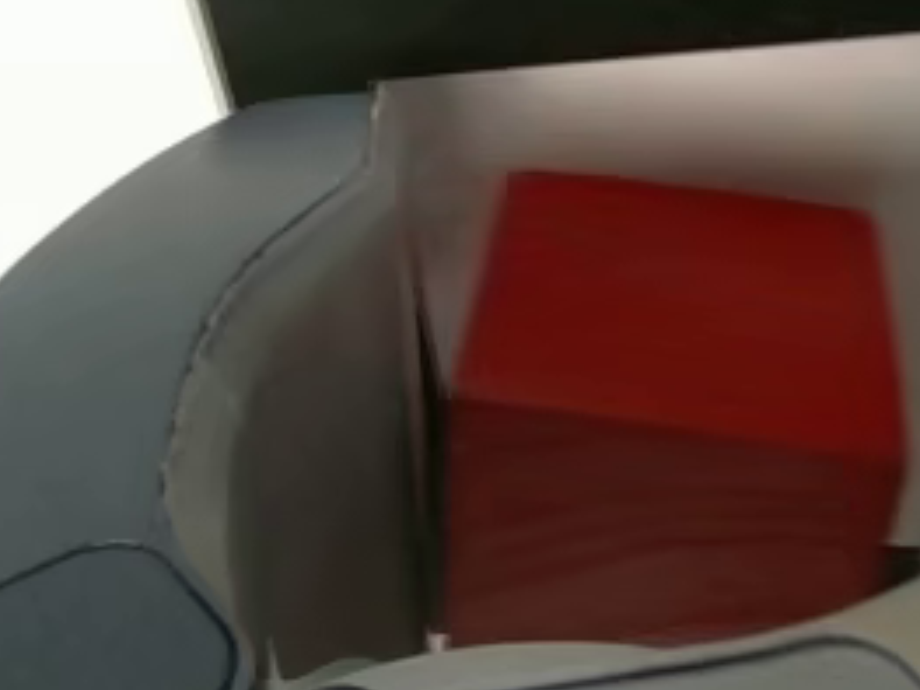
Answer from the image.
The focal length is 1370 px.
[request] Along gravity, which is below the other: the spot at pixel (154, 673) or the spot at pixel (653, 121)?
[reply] The spot at pixel (653, 121) is lower.
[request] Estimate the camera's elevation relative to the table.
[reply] The camera is at 13.2 centimetres.
